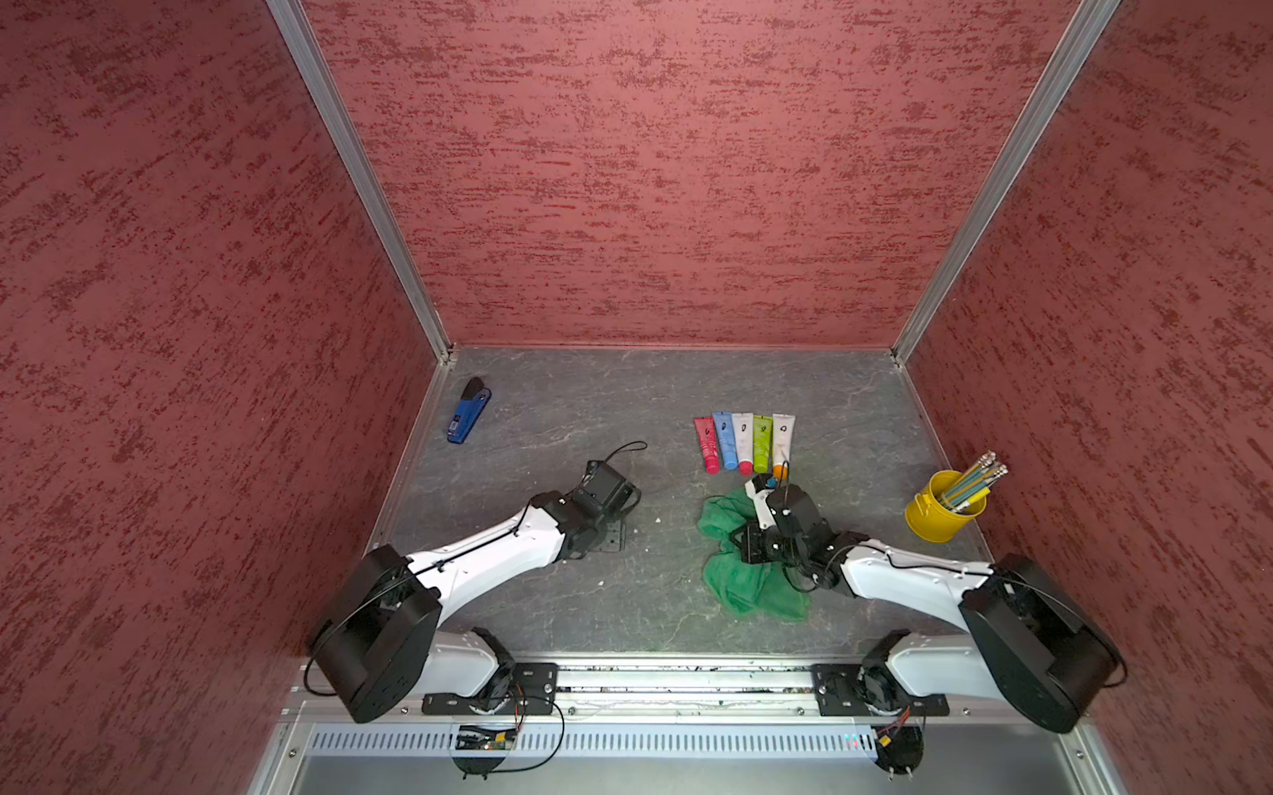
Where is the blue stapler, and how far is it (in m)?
(476, 397), 1.132 m
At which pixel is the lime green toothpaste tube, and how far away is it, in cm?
(762, 425), 107.1 cm
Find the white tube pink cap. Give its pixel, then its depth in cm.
(743, 421), 107.6 cm
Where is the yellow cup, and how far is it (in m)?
(925, 516), 0.869 m
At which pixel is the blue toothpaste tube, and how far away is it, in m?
(723, 419), 1.085 m
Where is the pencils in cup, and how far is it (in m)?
(977, 481), 0.835 m
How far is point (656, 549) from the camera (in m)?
0.903
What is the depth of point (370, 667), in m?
0.417
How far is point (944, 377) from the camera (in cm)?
110.3
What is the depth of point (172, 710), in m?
0.566
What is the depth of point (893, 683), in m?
0.650
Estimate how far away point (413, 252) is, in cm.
105.2
